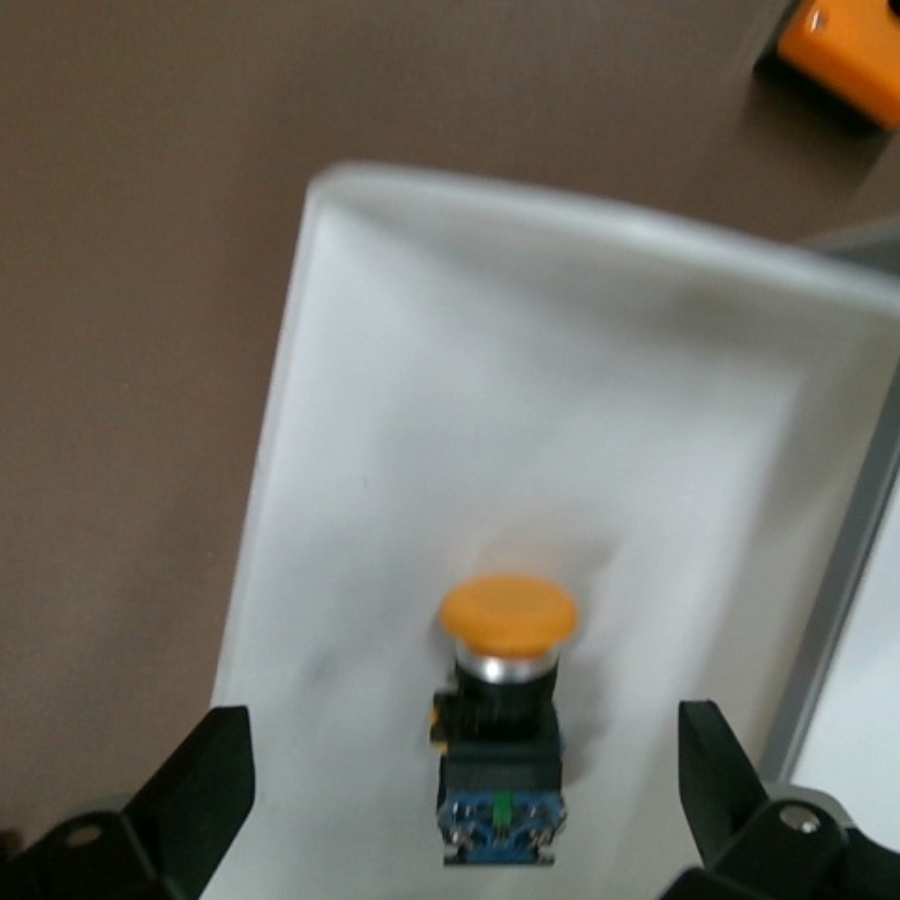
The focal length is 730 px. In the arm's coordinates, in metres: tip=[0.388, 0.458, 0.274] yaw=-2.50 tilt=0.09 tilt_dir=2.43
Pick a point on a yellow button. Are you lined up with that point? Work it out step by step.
Yellow button: pixel (516, 617)
Going straight down, the gripper lands at: (473, 601)
Gap right in the picture ≈ 0.013 m
Gap up in the picture ≈ -0.003 m
Picture right, in the arm's axes = (cos(yaw), sin(yaw)) = (cos(-2.50), sin(-2.50)) = (-0.801, -0.598)
Picture up, in the arm's axes = (-sin(yaw), cos(yaw)) = (0.598, -0.801)
Move = gap right × picture right + gap up × picture up = 0.013 × (-0.801, -0.598) + (-0.003) × (0.598, -0.801) = (-0.012, -0.005) m
New position = tip + move = (0.388, 0.458) + (-0.012, -0.005) = (0.376, 0.453) m
Distance to move = √((-0.012)² + (-0.005)²) = 0.013 m
Lined up (within 0.02 m)? 0.013 < 0.02, so yes
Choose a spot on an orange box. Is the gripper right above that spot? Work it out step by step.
Orange box: pixel (887, 60)
Going straight down, the gripper lands at: (473, 601)
Gap right in the picture ≈ 0.196 m
Gap up in the picture ≈ 0.203 m
Picture right, in the arm's axes = (cos(yaw), sin(yaw)) = (cos(-2.50), sin(-2.50)) = (-0.801, -0.598)
Picture up, in the arm's axes = (-sin(yaw), cos(yaw)) = (0.598, -0.801)
Move = gap right × picture right + gap up × picture up = 0.196 × (-0.801, -0.598) + 0.203 × (0.598, -0.801) = (-0.036, -0.280) m
New position = tip + move = (0.388, 0.458) + (-0.036, -0.280) = (0.352, 0.178) m
Distance to move = √((-0.036)² + (-0.280)²) = 0.282 m
Lined up (within 0.02 m)? 0.282 ≥ 0.02, so no
